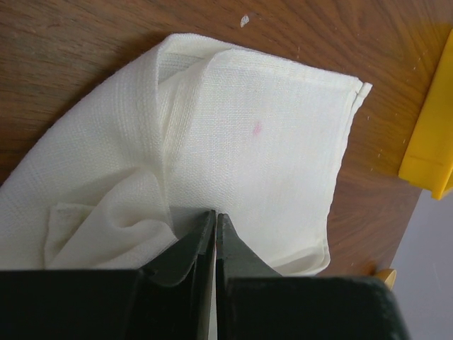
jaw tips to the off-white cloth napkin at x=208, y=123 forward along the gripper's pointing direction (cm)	2
